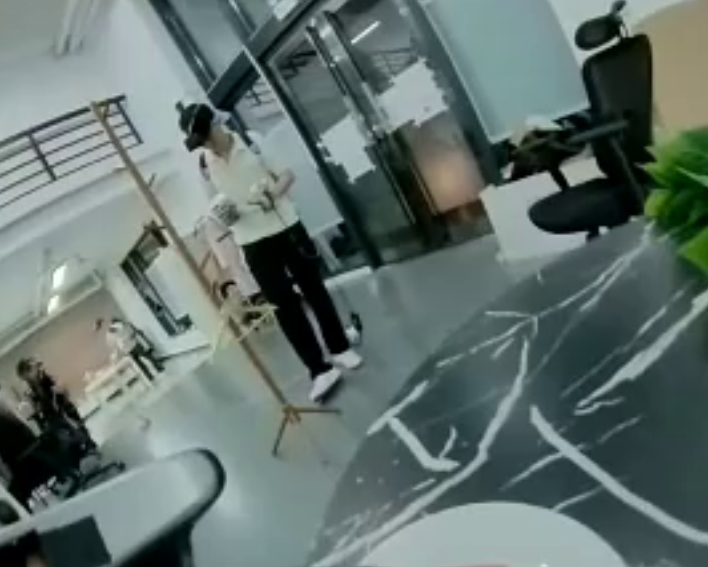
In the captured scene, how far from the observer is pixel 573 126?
2705 millimetres

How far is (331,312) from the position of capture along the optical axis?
243.8 cm

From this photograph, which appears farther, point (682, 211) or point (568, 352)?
point (682, 211)

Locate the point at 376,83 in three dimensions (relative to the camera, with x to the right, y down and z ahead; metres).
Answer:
(0.207, -1.796, 3.567)

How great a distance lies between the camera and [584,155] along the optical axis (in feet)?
8.279

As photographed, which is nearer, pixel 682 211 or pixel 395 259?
pixel 682 211

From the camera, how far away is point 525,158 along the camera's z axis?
2551 mm

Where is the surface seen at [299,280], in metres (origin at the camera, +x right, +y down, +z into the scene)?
(-0.316, -0.020, 2.348)

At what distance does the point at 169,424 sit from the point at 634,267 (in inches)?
143.99

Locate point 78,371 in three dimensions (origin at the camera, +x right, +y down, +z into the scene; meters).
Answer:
(-3.898, 1.093, 4.885)

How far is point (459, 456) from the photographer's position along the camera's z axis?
25.0cm

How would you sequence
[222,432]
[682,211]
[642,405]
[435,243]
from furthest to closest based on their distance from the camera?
[435,243] → [222,432] → [682,211] → [642,405]

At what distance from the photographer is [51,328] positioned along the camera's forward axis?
484.7 centimetres

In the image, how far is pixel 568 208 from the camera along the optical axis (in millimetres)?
1682

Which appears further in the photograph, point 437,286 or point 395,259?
point 395,259

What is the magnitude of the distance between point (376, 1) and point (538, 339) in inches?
147.57

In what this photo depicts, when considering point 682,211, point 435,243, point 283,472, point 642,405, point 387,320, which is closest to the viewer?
point 642,405

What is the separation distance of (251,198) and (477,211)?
2.228 metres

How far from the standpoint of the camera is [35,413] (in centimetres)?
261.7

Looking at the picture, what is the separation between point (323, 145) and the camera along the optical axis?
13.769 ft

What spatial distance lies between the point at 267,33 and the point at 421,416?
4.397 m

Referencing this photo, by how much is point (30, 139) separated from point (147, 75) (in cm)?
160.0

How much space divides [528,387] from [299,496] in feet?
4.935
